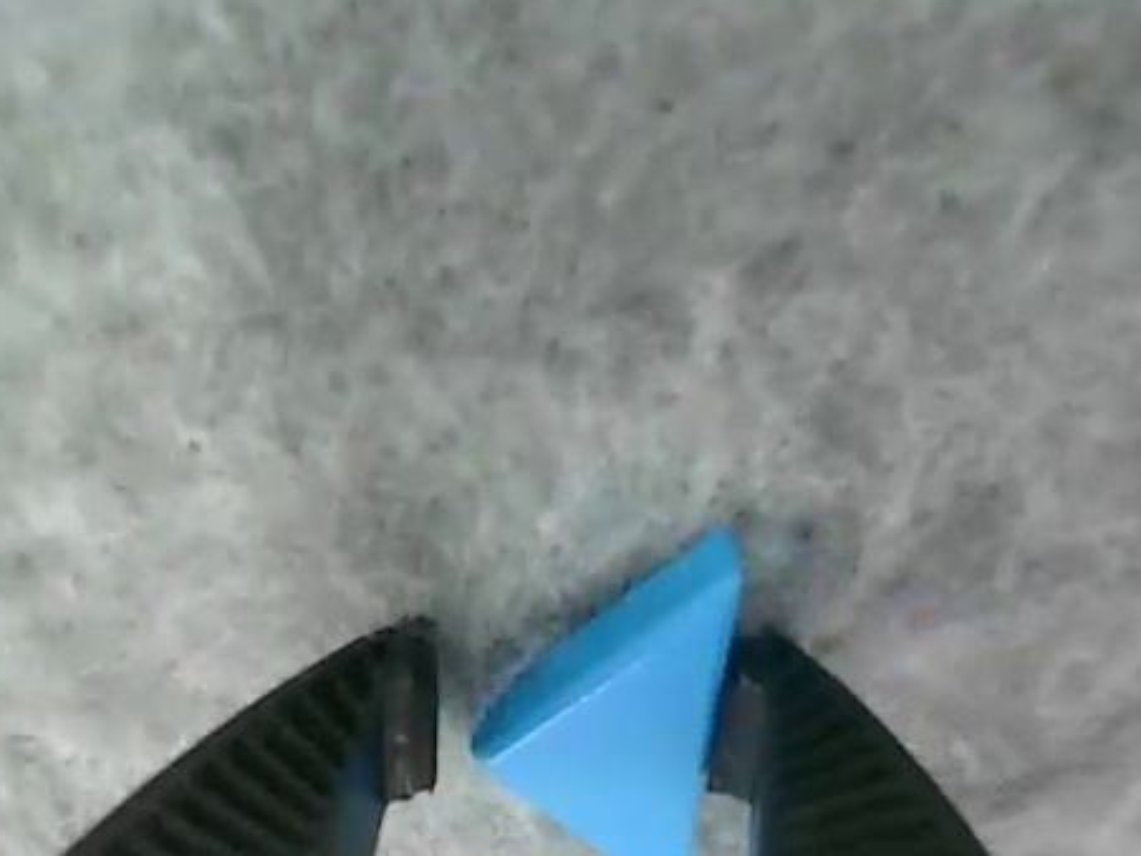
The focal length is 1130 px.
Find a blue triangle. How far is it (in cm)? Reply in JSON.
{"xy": [622, 710], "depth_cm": 11.1}
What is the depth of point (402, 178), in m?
0.089
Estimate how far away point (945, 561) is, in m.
0.107
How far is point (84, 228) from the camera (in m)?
0.092
